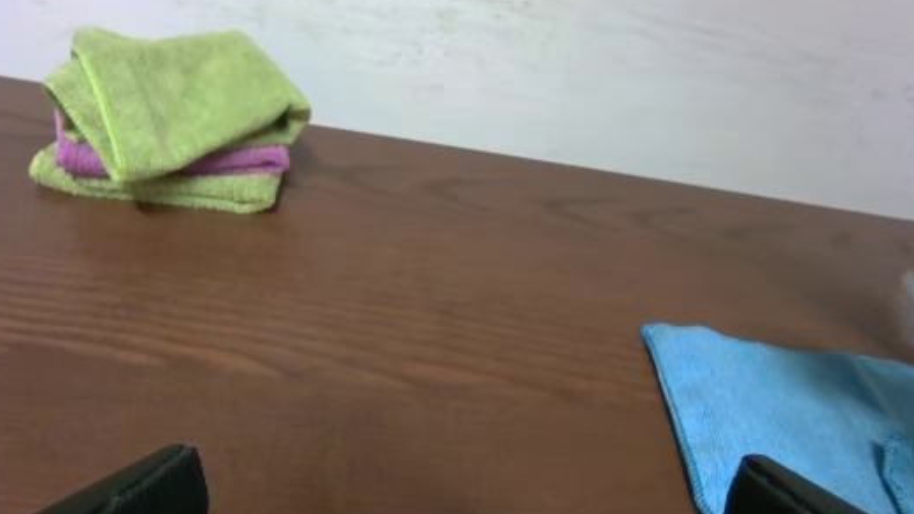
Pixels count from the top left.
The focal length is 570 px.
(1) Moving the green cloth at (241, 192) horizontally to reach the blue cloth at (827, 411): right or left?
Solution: Right
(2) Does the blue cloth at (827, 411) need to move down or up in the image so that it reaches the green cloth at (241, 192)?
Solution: Up
